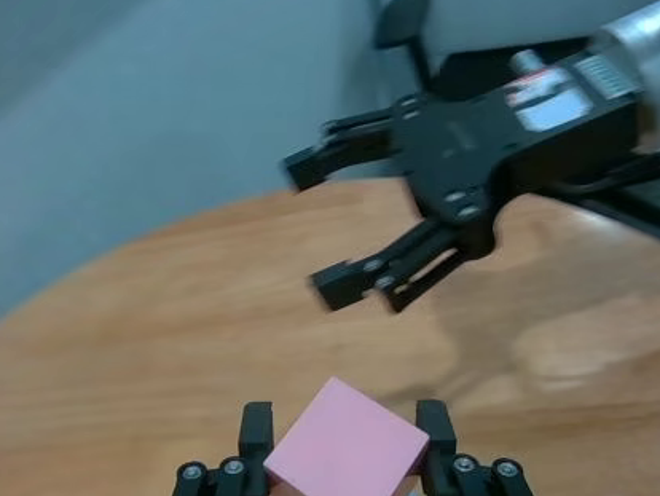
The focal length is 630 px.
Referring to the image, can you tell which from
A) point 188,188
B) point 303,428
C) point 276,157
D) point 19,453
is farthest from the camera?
point 276,157

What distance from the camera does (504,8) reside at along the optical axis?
4.121ft

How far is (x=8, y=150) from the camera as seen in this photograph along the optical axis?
52.4 cm

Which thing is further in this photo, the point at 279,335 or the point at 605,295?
the point at 279,335

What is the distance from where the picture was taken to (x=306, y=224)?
1.565 feet

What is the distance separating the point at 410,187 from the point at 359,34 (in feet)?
3.553

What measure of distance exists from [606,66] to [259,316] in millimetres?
252

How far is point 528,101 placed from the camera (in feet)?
0.865

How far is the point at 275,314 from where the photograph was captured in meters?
0.412

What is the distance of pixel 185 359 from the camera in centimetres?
40.2

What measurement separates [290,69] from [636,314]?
0.766m

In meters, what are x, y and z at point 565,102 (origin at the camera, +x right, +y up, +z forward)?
(0.095, 0.059, 0.256)

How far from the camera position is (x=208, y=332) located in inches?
16.33

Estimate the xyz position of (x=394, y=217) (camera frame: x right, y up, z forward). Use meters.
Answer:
(0.046, 0.022, 0.456)

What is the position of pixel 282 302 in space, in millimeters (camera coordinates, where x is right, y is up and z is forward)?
(-32, -36, 419)

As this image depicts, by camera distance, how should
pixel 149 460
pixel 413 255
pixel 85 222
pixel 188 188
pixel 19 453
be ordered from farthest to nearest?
pixel 188 188 > pixel 85 222 > pixel 19 453 > pixel 149 460 > pixel 413 255

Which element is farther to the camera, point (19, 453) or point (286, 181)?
point (286, 181)

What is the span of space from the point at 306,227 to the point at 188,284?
9.8 cm

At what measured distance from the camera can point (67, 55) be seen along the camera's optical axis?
57.9cm

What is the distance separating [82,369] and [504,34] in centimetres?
114.0

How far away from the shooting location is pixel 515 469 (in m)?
0.148

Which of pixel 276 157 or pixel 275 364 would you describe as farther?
pixel 276 157

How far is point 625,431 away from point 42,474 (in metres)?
0.317
